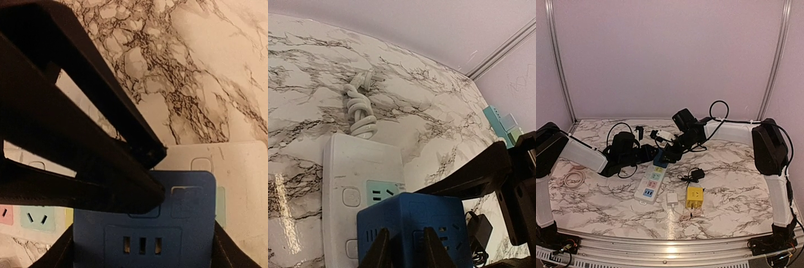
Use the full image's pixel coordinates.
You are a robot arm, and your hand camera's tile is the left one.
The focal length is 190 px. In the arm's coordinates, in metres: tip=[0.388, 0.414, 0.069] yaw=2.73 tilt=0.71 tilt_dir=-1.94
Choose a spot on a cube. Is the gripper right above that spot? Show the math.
Cube: at (184, 223)
Spot straight below the gripper: (137, 230)
Offset right in the picture: about 0.021 m
Offset up in the picture: about 0.008 m
Picture right, in the arm's axes = (cos(yaw), sin(yaw)) = (cos(2.73), sin(2.73)) = (-0.916, 0.400)
Picture up, in the arm's axes = (-sin(yaw), cos(yaw)) = (-0.400, -0.916)
Move = offset right * picture right + offset up * picture up = 0.021 * (-0.916, 0.400) + 0.008 * (-0.400, -0.916) = (-0.022, 0.001) m
Target = tip + move = (0.388, 0.414) + (-0.022, 0.001) = (0.366, 0.415) m
Distance to move = sqrt((-0.022)^2 + 0.001^2) = 0.022 m
Lined up (within 0.02 m)? 0.022 >= 0.02, so no
